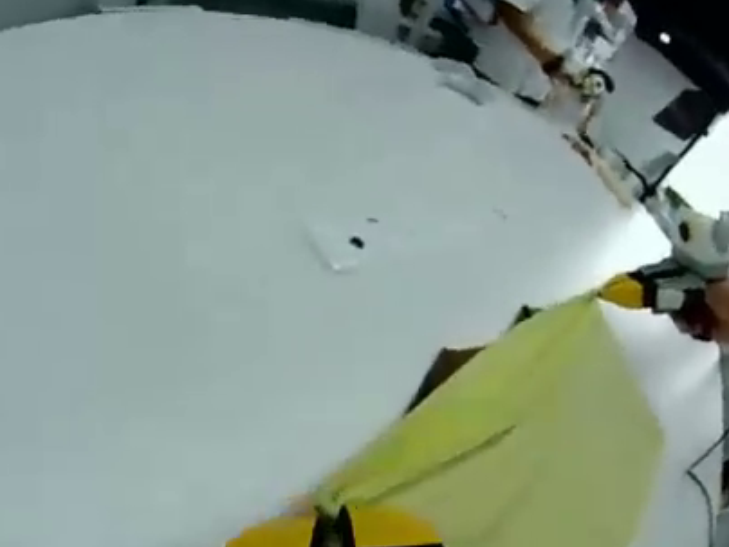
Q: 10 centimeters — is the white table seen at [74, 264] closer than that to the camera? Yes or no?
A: no
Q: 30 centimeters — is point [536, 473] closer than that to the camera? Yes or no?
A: yes
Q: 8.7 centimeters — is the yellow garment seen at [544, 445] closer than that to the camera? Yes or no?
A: no
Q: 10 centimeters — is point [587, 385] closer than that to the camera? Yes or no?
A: no
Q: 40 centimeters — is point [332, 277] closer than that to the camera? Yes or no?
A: yes
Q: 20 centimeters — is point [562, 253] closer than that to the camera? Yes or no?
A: no
